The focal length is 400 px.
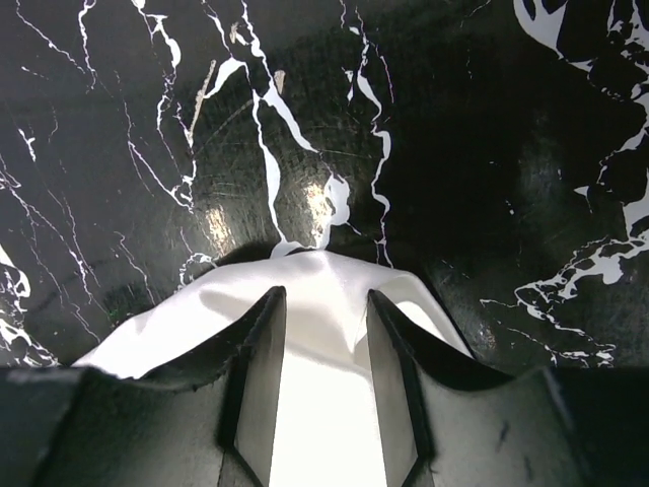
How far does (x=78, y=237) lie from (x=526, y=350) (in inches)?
8.89

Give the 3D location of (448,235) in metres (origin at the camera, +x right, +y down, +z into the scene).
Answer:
(0.045, -0.005, 0.150)

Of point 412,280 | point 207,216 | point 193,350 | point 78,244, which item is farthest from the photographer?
point 78,244

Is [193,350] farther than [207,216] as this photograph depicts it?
No

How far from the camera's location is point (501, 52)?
4.77 inches

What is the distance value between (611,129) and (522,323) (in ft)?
0.246

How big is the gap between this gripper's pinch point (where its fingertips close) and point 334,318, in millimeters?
18

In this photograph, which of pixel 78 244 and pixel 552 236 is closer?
pixel 552 236

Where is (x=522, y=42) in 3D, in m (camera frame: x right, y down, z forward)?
(0.059, -0.062, 0.119)

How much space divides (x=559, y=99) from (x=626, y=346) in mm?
95

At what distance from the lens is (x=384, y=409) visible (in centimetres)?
10.2

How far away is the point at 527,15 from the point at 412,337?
100mm

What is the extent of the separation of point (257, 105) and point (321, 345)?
3.90 inches

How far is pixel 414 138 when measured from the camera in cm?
13.9

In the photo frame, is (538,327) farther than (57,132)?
No

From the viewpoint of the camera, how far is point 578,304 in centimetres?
14.5

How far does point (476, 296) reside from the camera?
156mm

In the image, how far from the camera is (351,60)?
135mm

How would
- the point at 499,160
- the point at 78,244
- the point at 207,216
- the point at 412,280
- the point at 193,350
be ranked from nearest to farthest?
the point at 193,350
the point at 499,160
the point at 412,280
the point at 207,216
the point at 78,244

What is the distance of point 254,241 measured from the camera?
178 millimetres

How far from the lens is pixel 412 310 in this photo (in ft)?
0.513

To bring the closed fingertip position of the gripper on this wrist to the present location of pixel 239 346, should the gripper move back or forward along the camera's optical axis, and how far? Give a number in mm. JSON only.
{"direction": "back", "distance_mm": 58}

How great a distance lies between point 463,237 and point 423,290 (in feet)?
0.086

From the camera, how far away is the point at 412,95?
13.4 cm

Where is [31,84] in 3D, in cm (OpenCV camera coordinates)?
(-13.7, -7.5, 18.1)

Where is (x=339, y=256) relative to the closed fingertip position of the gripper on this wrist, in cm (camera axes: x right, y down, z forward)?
(0.6, -1.6, 1.7)

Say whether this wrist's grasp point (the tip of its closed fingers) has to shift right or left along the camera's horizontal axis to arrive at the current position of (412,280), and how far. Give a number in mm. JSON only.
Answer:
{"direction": "right", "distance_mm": 35}
